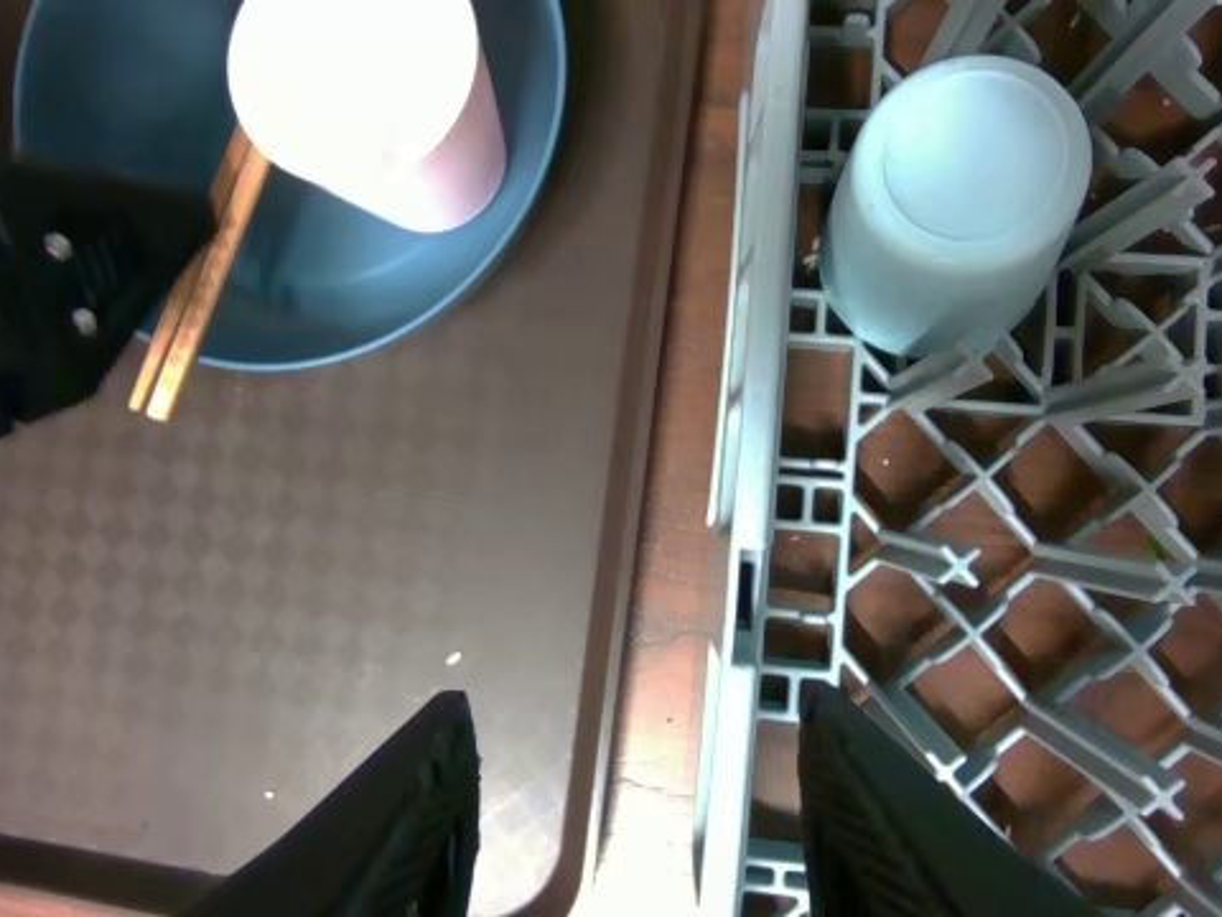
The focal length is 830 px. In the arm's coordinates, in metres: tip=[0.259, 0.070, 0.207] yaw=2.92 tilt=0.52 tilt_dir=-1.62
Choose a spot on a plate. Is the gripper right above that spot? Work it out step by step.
Plate: pixel (347, 281)
Spot straight below the gripper: (680, 597)
Error right in the image: about -0.131 m
Error up in the image: about 0.122 m
Image right, in the arm's axes = (cos(yaw), sin(yaw)) = (cos(2.92), sin(2.92)) = (-0.976, 0.220)
Image up, in the arm's axes = (-sin(yaw), cos(yaw)) = (-0.220, -0.976)
Move = error right * image right + error up * image up = -0.131 * (-0.976, 0.220) + 0.122 * (-0.220, -0.976) = (0.101, -0.148) m
New position = tip + move = (0.259, 0.070) + (0.101, -0.148) = (0.360, -0.078) m
Length of the move = sqrt(0.101^2 + (-0.148)^2) = 0.179 m
Lined up (within 0.02 m)? 0.179 >= 0.02, so no
